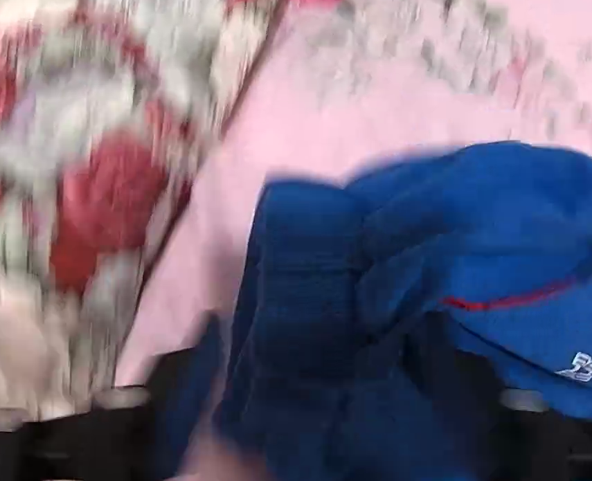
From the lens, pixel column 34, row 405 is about 5.1 inches away.
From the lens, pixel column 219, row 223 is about 9.3 inches away.
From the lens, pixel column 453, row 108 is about 11.4 inches away.
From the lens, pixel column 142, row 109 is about 7.2 inches away.
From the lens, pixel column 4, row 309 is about 5.0 inches away.
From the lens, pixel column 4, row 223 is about 5.2 inches away.
